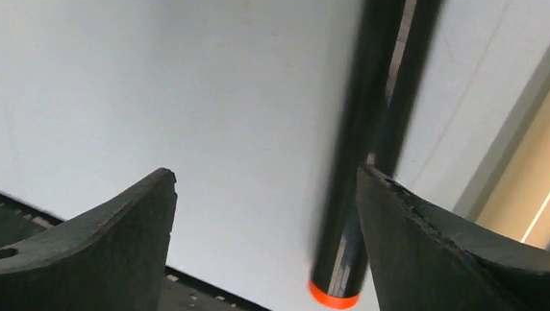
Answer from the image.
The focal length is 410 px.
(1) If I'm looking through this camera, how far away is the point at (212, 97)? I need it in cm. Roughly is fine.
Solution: 24 cm.
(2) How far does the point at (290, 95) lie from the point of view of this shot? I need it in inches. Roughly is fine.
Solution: Depth: 9 in.
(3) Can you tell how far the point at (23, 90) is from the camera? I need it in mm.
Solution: 261 mm, roughly.
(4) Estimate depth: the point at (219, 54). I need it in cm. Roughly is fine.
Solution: Approximately 23 cm.
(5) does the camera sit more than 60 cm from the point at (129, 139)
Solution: No.
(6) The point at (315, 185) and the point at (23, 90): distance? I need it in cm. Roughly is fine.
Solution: ~20 cm
